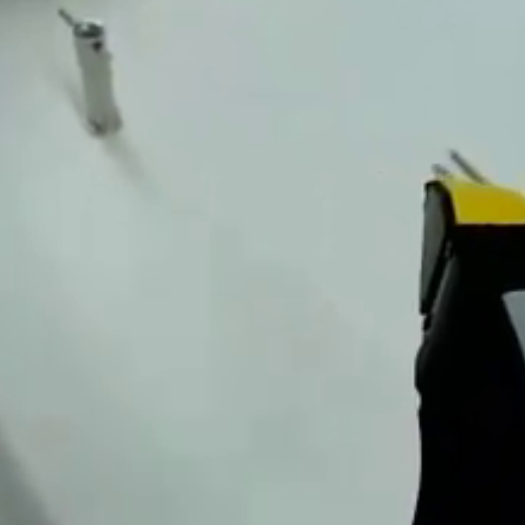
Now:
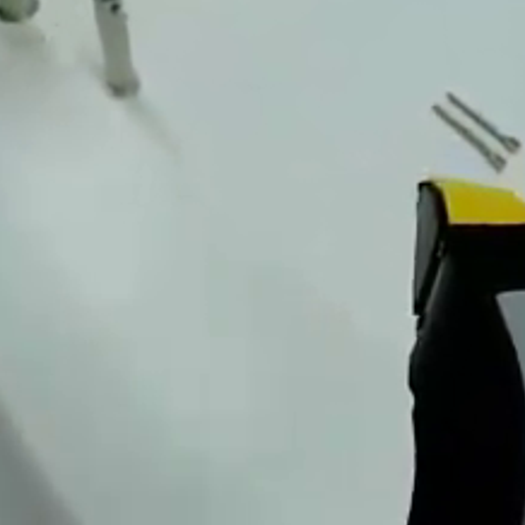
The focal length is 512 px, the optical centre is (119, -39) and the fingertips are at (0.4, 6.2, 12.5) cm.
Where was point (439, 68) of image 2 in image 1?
[442, 117]
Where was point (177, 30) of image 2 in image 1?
[168, 63]
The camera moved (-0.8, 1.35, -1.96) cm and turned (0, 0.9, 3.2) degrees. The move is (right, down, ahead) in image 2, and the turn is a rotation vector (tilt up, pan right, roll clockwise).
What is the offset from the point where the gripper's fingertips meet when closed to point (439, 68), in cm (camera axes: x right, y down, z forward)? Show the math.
Same point in image 1: (442, 117)
Lens distortion: too large to triangulate
Depth by eye ~ 24.0 cm
Right of the camera ~ 17.8 cm
Down from the camera ~ 6.0 cm
From the fingertips = (right, down, depth) - fingertips = (17.8, 6.0, 24.0) - (0.4, 6.2, 12.5) = (17.4, -0.2, 11.5) cm
Between the fingers? no
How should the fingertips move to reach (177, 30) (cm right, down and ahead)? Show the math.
Same point in image 1: (168, 63)
Lens distortion: small
Corrected for the turn = (168, 63) rotated by (0, -0.9, -3.2) degrees = (166, 60)
Parallax in y = 60 - 30 = 30 px
Pixels from centre = 60 - (-39) = 99 px
Depth = (focal length * move down - pixels from centre * move ahead) / parallax = (512 * 1.35 - 99 * (-1.96)) / 30 = (691.2 - (-194.04)) / 30 = 885.24 / 30 = 29.5 cm
Right of the camera = (x - centre x) * depth / focal length = (177 - 119) * 29.5 / 512 = 3.3 cm
Down from the camera = (y - centre y) * depth / focal length = (30 - (-39)) * 29.5 / 512 = 4.0 cm
From the fingertips = (right, down, depth) - fingertips = (3.3, 4.0, 29.5) - (0.4, 6.2, 12.5) = (2.9, -2.2, 17.0) cm
Between the fingers? no
